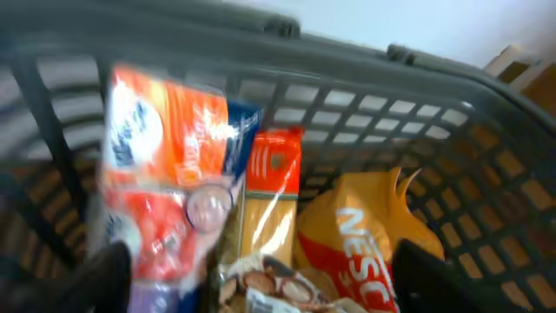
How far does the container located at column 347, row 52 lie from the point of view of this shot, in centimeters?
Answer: Approximately 19.6 cm.
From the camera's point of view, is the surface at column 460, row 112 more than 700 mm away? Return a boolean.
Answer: False
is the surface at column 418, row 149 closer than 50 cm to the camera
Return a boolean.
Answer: True
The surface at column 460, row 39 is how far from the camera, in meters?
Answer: I'd estimate 0.435 m.
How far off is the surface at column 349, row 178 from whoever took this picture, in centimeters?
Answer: 26.5 cm.
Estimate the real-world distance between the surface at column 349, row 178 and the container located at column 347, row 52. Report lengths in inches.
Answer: approx 4.6 in
